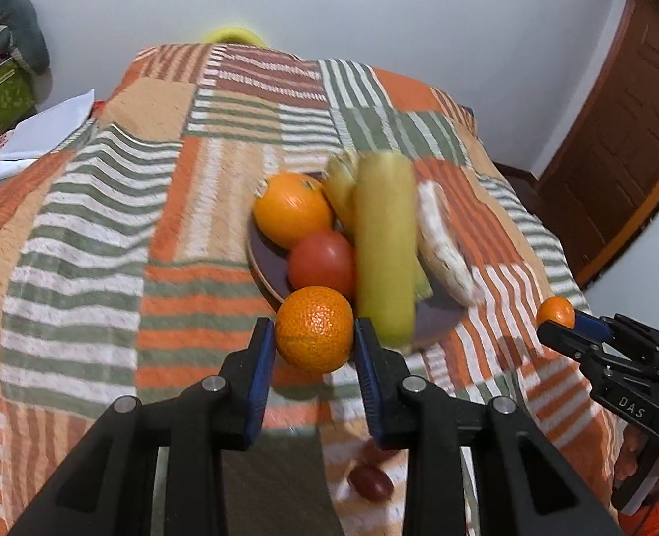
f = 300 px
Query: Need to know how much deeper the point at [551, 377] is than the point at [352, 454].
A: 13 centimeters
B: 7 centimeters
C: 23 centimeters
D: 42 centimeters
Result: B
Query: quick check: the point at [481, 214] or the point at [266, 368] closer to cam?
A: the point at [266, 368]
B: the point at [481, 214]
Result: A
Query: Could you estimate how far the point at [381, 4] is from the camera?
A: 322 centimeters
B: 620 centimeters
C: 167 centimeters
D: 87 centimeters
Result: D
Query: What's the 3D distance the point at [381, 4] to the point at [157, 207]?
A: 229 centimeters
B: 38 centimeters
C: 126 centimeters
D: 69 centimeters
Result: C
Query: Now find how far the point at [352, 454] is from the point at [266, 368].
A: 10 centimeters
B: 5 centimeters
C: 38 centimeters
D: 20 centimeters
Result: A
Query: Depth estimate for the point at [445, 150], please.
A: 8 centimeters
B: 40 centimeters
C: 23 centimeters
D: 13 centimeters
Result: B
Query: Depth reading at the point at [157, 207]?
A: 11 centimeters
B: 22 centimeters
C: 46 centimeters
D: 5 centimeters
Result: B
Query: Can you measure the point at [481, 214] to the point at [551, 377]?
A: 13 centimeters
B: 21 centimeters
Result: B
